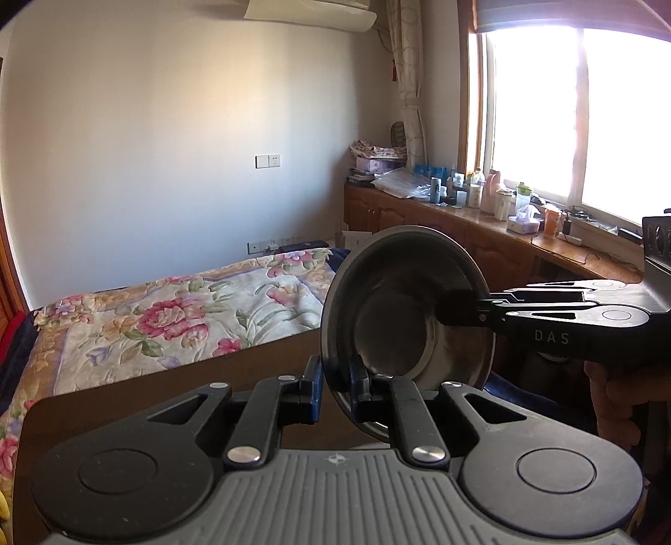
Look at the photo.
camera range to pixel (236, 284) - 49.6 inches
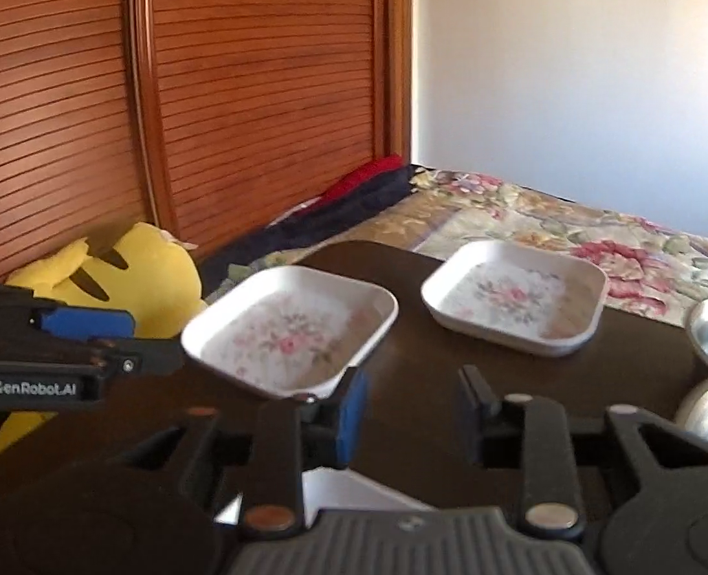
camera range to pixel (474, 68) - 79.0 inches
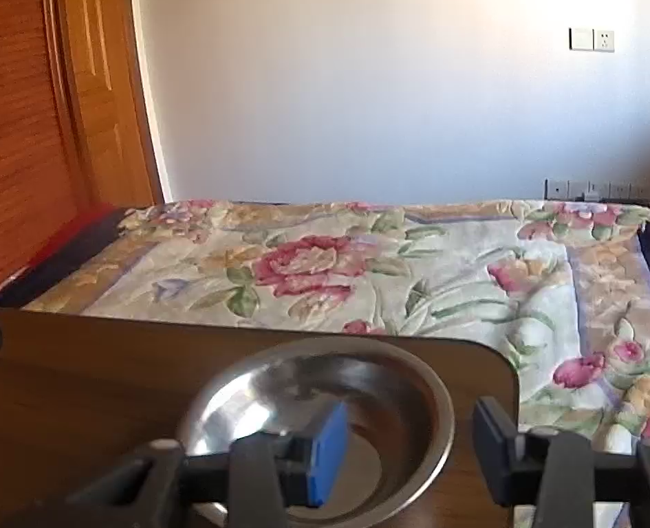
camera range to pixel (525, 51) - 65.6 inches
